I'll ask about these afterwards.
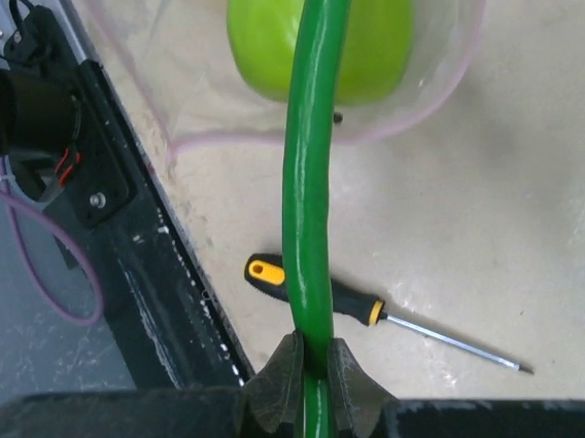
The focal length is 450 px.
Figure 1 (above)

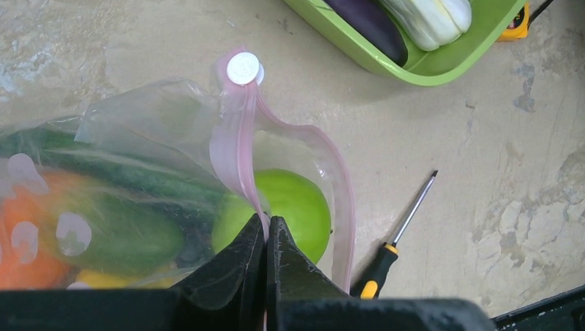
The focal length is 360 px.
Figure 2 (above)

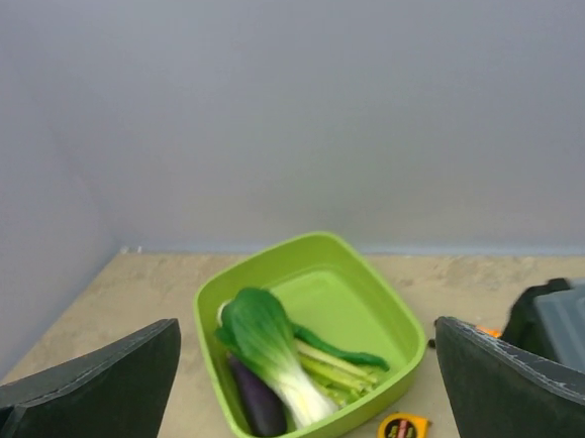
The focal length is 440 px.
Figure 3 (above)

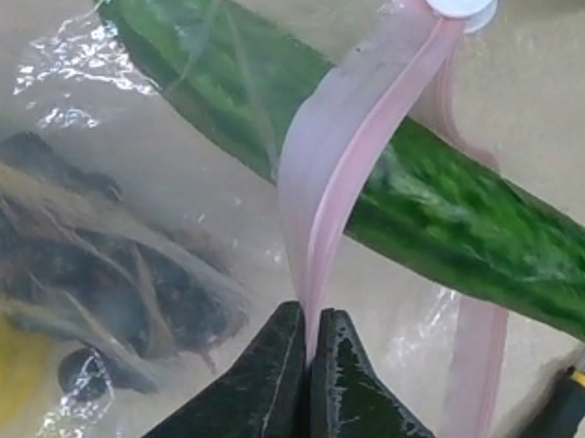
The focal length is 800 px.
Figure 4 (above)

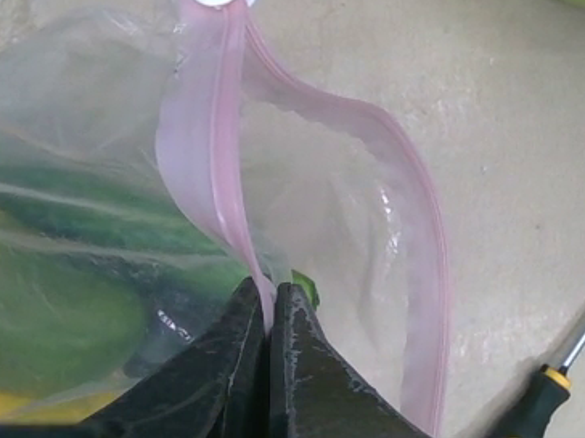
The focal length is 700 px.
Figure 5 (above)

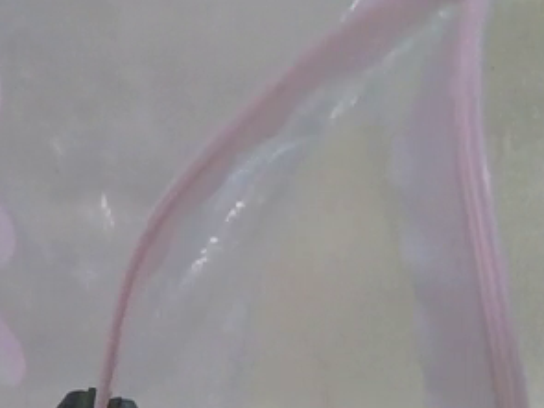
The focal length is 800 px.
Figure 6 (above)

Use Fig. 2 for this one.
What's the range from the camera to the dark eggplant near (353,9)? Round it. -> 0.32 meters
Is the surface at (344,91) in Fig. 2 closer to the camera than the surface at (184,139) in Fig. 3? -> yes
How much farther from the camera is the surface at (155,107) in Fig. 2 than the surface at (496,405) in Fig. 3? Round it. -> 0.22 meters
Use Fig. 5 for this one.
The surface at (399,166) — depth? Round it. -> 0.36 meters
